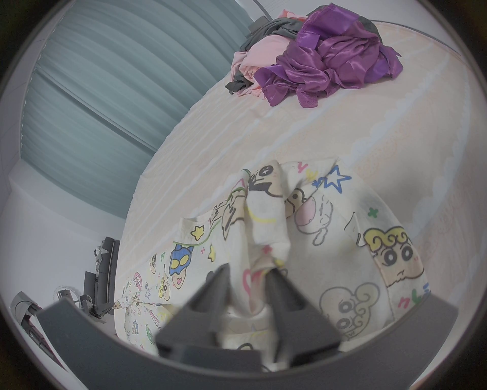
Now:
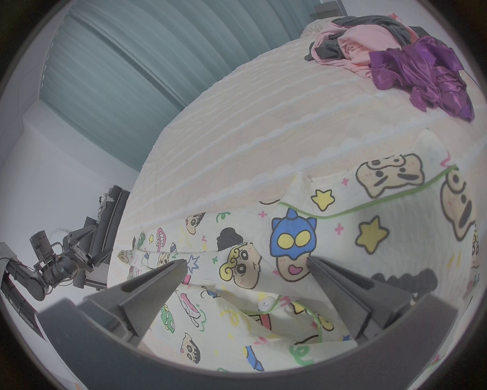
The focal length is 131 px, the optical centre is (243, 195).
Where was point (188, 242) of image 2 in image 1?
[152, 280]
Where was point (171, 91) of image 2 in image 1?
[140, 140]
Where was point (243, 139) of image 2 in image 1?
[179, 190]
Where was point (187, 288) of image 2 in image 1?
[151, 308]
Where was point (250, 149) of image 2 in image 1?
[180, 198]
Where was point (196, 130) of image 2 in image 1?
[158, 181]
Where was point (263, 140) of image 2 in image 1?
[187, 189]
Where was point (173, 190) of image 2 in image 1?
[144, 238]
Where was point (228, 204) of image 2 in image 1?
[168, 244]
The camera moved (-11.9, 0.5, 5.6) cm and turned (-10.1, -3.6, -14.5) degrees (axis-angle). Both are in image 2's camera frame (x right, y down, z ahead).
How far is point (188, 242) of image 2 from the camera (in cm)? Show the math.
Same point in image 1: (152, 280)
Lens distortion: too large to triangulate
Depth ≈ 19.0 cm
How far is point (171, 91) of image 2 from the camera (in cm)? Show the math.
Same point in image 1: (140, 140)
Lens distortion: too large to triangulate
Depth ≈ 102.6 cm
